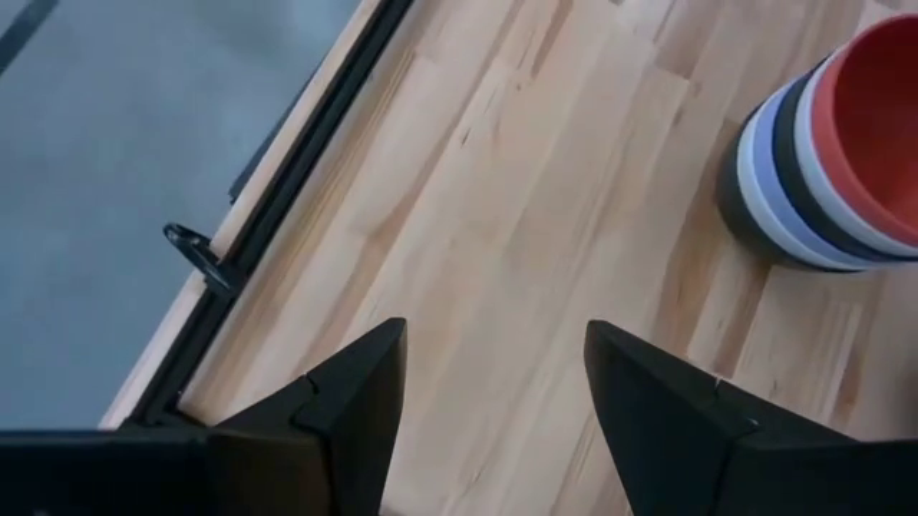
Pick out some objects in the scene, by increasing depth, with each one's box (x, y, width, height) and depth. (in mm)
- white bowl: [793, 50, 125, 207]; 286 mm
- black bowl: [773, 69, 142, 195]; 304 mm
- red bowl: [812, 16, 106, 229]; 326 mm
- white bowl: [737, 109, 126, 162]; 340 mm
- black metal rail: [123, 0, 290, 426]; 360 mm
- black bowl: [716, 108, 136, 164]; 373 mm

